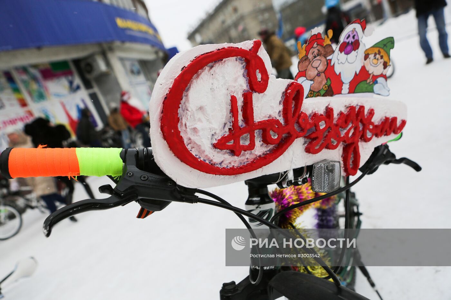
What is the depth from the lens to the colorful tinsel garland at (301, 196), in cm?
107.6
